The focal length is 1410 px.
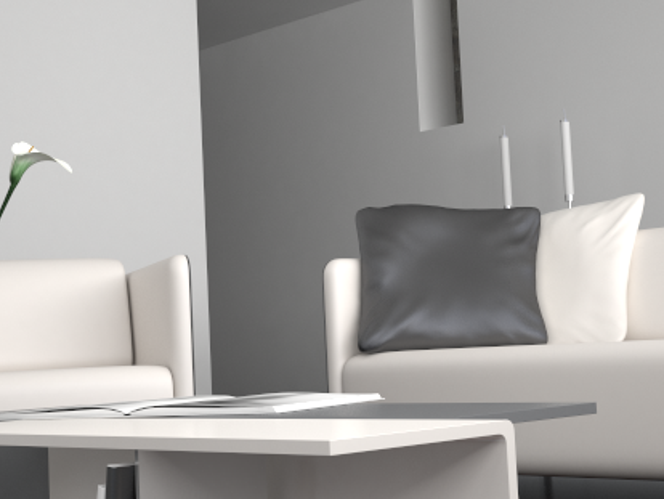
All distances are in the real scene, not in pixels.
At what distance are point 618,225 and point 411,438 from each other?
2.70 m

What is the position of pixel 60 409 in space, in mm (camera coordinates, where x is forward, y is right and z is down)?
(2303, -440, 259)

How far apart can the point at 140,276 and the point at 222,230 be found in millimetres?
4559

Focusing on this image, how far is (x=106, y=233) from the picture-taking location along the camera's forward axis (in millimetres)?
5986

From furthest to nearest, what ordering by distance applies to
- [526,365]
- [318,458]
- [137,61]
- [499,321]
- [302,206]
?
1. [302,206]
2. [137,61]
3. [499,321]
4. [526,365]
5. [318,458]

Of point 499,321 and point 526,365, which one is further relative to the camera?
point 499,321

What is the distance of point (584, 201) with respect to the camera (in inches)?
256

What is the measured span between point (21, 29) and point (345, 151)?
7.83 ft

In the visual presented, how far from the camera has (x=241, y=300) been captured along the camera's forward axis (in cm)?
841

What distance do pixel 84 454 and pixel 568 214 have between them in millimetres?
2297

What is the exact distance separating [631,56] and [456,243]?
98.6 inches

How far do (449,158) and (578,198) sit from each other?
851mm

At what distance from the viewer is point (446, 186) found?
716 centimetres

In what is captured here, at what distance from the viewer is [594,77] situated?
6458mm

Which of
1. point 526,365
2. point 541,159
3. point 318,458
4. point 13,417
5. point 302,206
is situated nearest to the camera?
point 318,458

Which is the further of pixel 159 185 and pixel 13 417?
pixel 159 185

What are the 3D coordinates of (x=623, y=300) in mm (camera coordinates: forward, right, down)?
(3975, 822, 144)

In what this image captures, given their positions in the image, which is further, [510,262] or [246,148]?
[246,148]

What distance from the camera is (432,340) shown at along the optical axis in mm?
4013

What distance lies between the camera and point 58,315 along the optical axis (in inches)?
160

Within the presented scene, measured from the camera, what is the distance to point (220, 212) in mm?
8573

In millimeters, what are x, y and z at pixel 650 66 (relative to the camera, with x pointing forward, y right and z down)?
(6228, 1414, -812)

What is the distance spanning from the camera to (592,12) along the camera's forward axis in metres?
6.47
